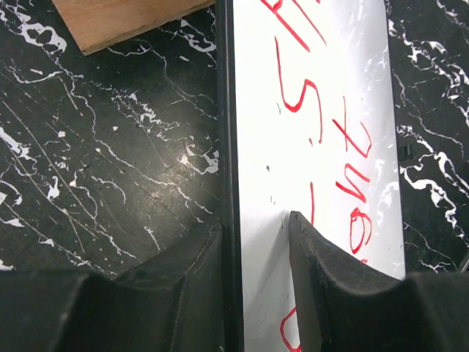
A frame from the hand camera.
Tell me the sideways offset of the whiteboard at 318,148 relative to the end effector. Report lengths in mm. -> Maybe 35 millimeters to the right.
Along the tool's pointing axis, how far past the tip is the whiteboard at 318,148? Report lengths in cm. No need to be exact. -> I'd say 5 centimeters.
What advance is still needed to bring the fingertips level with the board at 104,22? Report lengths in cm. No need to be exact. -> Close to 23 centimeters.
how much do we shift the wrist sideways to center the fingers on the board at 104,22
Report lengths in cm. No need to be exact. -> Roughly 15 centimeters to the left for the board at 104,22.
